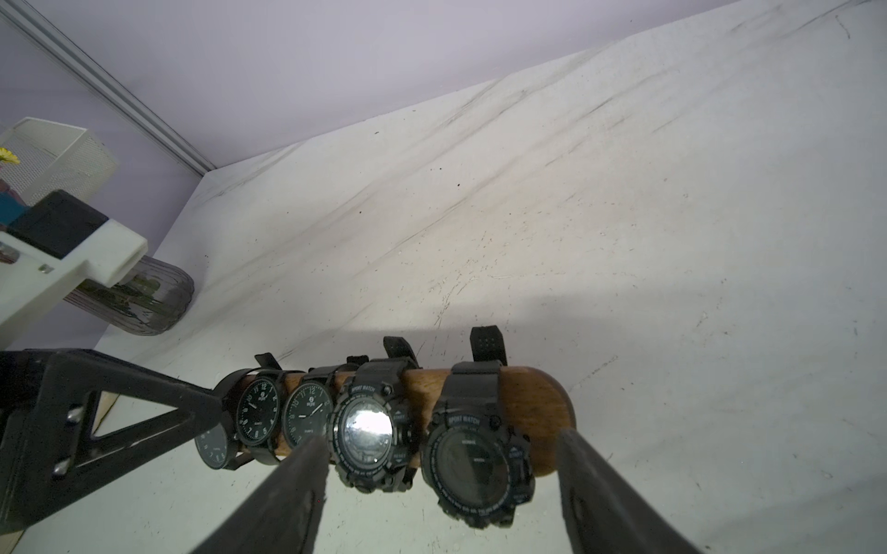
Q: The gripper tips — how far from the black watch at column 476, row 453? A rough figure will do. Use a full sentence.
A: Distance from the claw tips to the black watch at column 476, row 453 is estimated at 6 centimetres.
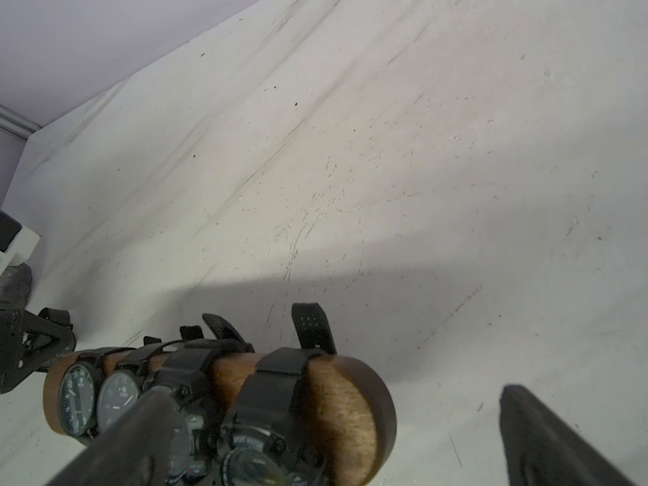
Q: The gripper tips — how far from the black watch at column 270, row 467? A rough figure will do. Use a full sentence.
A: Distance from the claw tips to the black watch at column 270, row 467 is estimated at 7 centimetres.
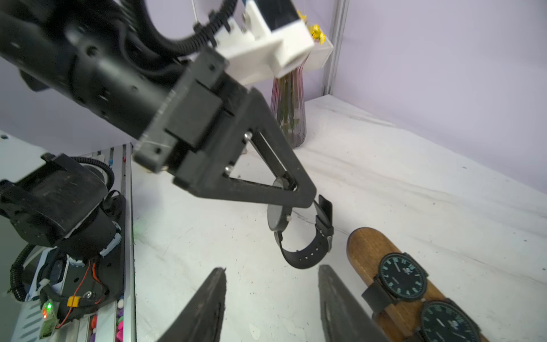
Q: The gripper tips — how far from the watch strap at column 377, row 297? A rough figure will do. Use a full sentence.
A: Distance from the claw tips to the watch strap at column 377, row 297 is estimated at 16 centimetres.
